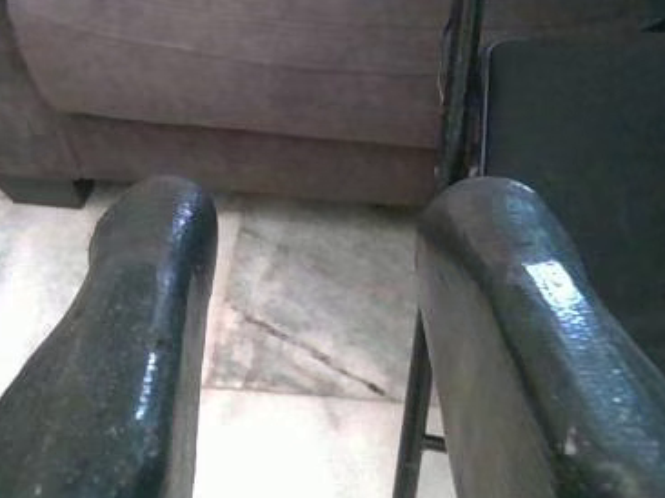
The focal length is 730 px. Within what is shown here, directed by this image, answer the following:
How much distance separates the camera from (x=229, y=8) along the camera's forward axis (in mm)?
680

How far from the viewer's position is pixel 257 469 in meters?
0.779

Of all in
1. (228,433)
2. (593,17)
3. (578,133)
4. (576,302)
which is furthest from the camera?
(228,433)

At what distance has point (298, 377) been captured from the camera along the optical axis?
847 mm

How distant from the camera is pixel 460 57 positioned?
0.529m

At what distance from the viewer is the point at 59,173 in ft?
3.035

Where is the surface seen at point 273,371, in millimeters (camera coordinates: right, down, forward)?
(-68, 140, 851)

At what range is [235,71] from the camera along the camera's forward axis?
71.5 centimetres

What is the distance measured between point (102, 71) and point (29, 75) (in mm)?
101

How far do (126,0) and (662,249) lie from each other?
51.7cm

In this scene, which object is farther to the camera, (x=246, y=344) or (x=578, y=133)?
(x=246, y=344)

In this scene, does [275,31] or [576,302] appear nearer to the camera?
[576,302]

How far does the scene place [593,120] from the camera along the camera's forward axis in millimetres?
538

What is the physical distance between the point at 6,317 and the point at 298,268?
37.3cm

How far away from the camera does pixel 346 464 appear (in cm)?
78.5

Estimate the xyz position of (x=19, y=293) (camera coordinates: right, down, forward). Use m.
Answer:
(-0.403, 0.059, 0.917)

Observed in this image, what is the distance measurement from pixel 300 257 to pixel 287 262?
19mm

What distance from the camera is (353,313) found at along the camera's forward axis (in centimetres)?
89.9

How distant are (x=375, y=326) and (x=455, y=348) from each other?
0.799m

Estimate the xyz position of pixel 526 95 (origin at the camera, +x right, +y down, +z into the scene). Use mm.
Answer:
(144, -115, 557)

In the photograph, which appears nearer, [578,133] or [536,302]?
[536,302]

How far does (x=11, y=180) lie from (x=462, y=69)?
0.689 meters

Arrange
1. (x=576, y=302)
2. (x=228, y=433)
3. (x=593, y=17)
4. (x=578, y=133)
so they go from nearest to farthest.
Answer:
(x=576, y=302), (x=578, y=133), (x=593, y=17), (x=228, y=433)
